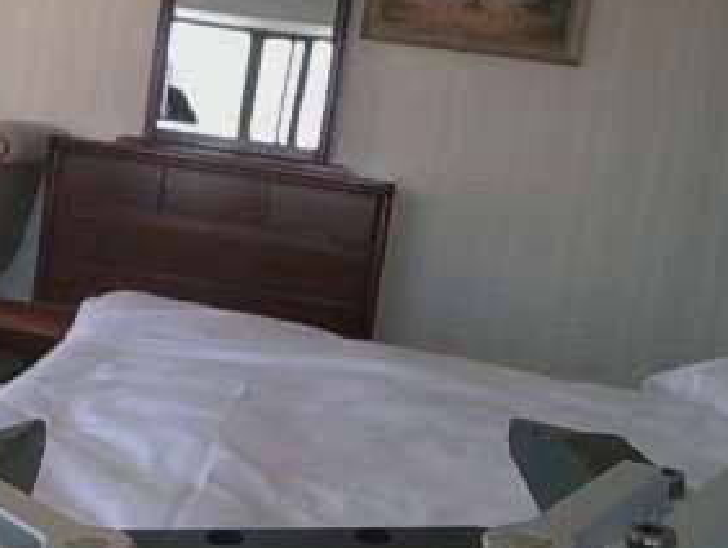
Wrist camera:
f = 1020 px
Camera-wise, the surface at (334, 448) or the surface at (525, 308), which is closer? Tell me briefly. the surface at (334, 448)
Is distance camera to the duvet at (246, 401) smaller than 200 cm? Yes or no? Yes.
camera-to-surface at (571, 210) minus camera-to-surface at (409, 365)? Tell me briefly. Around 218 cm deeper.
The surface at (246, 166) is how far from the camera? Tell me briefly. 330 cm.
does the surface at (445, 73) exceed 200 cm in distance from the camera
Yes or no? Yes.
